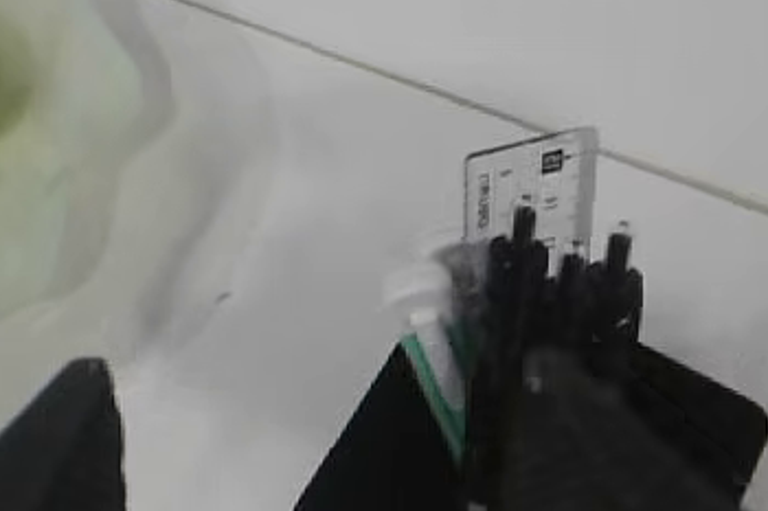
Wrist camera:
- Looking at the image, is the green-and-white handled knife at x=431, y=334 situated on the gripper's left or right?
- Easy: right.
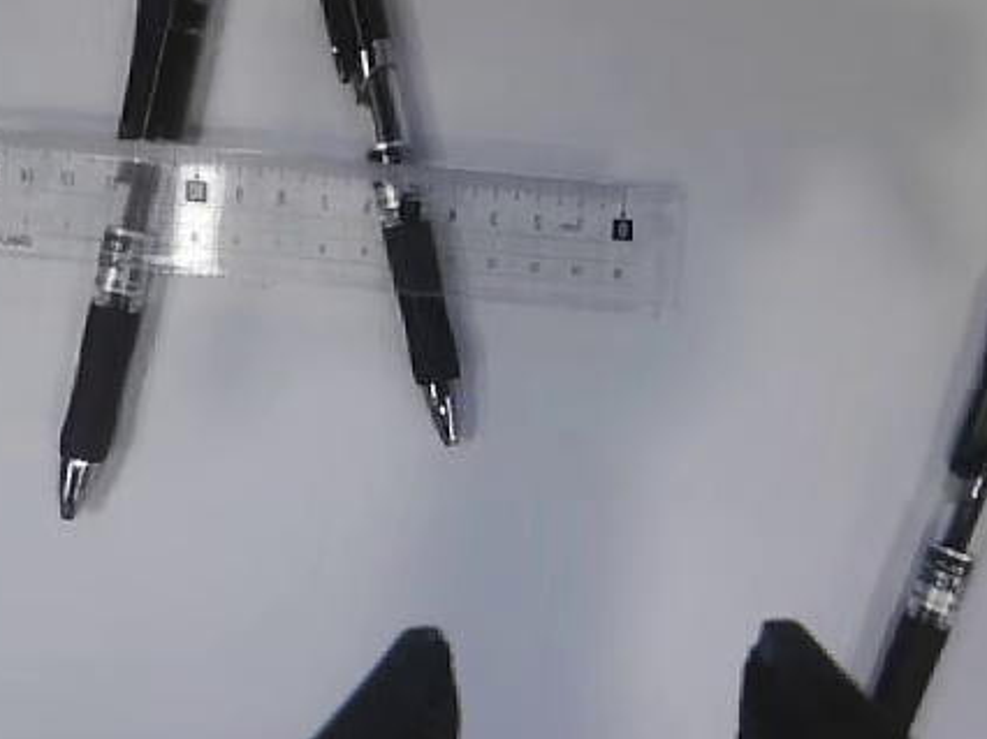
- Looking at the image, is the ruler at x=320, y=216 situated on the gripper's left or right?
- Easy: left.
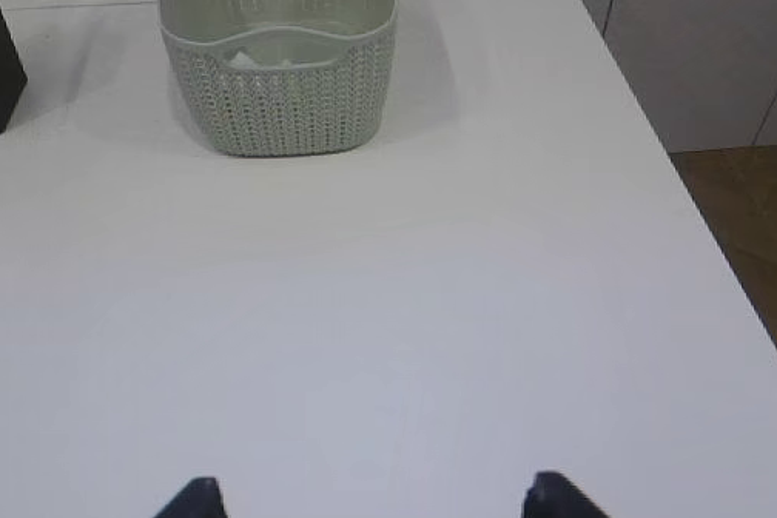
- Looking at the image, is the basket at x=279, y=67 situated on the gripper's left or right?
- Easy: left.
